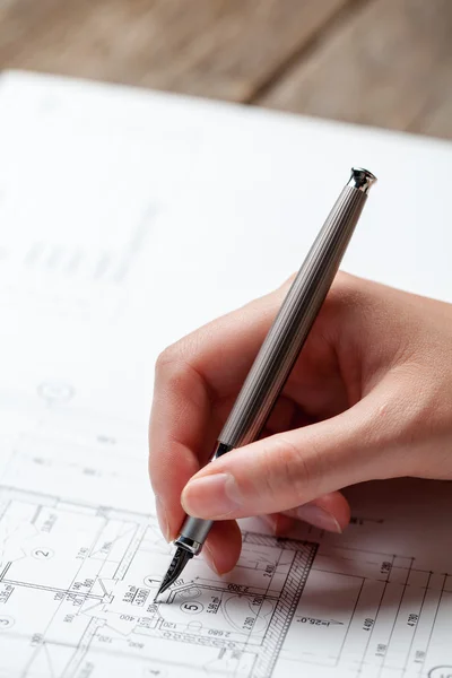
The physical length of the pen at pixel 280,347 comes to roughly 0.13 m.
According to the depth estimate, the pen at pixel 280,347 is 0.39 m from the camera.
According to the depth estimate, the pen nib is 0.39 m from the camera.
